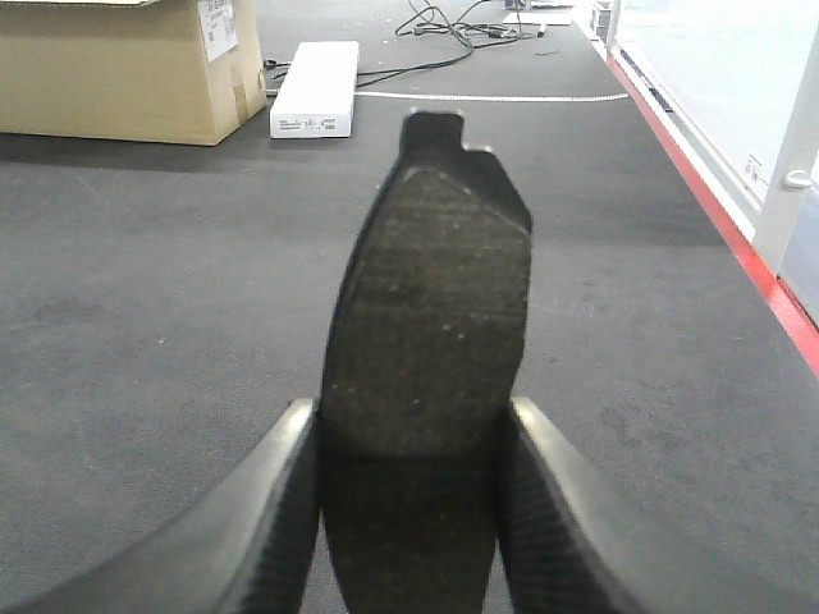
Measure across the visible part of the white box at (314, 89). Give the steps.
Physical size ≈ 13.6 cm
Edges: (280, 89), (353, 89)
Size in pixels = 353 - 280 = 73 px
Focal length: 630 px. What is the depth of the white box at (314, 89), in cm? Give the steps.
Distance = focal length × physical size / size in pixels = 630 × 13.6 / 73 = 117.4 cm
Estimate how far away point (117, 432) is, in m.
0.51
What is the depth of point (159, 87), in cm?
102.6
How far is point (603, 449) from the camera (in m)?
0.49
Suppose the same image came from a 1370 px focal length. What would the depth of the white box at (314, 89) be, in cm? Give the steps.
Distance = focal length × physical size / size in pixels = 1370 × 13.6 / 73 = 255.2 cm
